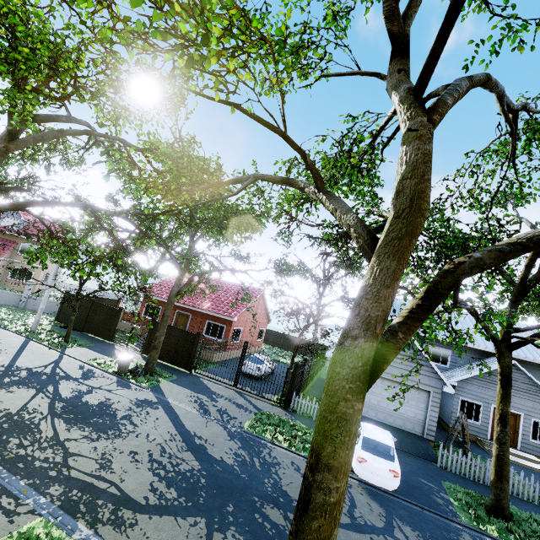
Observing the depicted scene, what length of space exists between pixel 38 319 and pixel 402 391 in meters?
21.6

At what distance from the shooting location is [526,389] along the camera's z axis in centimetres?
1780

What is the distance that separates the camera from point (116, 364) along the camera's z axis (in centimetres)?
1565

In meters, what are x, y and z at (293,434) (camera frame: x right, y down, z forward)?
(1.06, 7.51, 12.36)

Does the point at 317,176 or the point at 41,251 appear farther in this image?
the point at 41,251

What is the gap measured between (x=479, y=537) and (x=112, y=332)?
2186cm

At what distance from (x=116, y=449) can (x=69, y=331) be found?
1236cm

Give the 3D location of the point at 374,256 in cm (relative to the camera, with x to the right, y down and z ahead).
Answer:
(124, -16, 321)

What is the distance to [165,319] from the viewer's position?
629 inches

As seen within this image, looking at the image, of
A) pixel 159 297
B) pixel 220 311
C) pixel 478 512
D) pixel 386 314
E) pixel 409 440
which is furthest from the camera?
pixel 159 297

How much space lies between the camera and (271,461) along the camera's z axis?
9.87 meters

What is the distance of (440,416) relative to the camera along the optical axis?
20.6m

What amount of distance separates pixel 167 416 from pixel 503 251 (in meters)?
12.5

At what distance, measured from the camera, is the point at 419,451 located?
13.6m

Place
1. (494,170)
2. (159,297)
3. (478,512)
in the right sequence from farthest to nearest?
(159,297)
(478,512)
(494,170)

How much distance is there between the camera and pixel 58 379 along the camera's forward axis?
12117mm

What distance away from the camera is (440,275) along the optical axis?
314cm

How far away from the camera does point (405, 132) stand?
352cm

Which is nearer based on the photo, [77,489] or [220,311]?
[77,489]

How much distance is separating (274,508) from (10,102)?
41.0ft

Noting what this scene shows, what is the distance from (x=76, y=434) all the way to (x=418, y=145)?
11675mm

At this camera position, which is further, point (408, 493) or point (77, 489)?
point (408, 493)

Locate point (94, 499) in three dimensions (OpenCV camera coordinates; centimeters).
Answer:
(-413, 542, 636)
